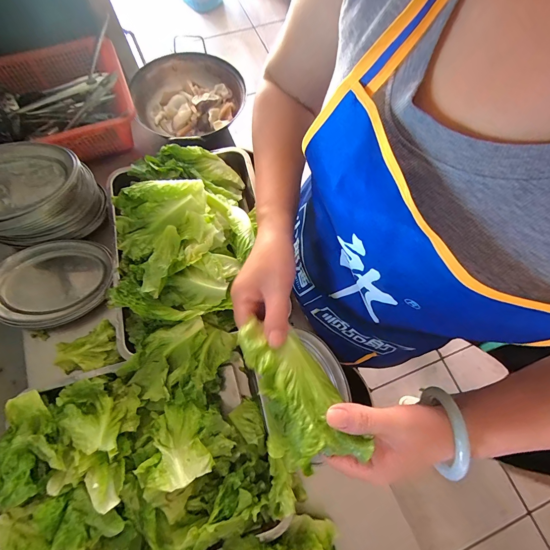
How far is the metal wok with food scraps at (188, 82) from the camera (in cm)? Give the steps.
Opposite edges: (220, 57), (151, 131)
Actual size ≈ 23.2 cm
Apparent size = √((220 − 151)² + (131 − 57)²) = 101 px
Focal length ≈ 290 px
Distance from the camera = focal length × actual size / apparent size = 290 × 23.2 / 101 = 66.6 cm
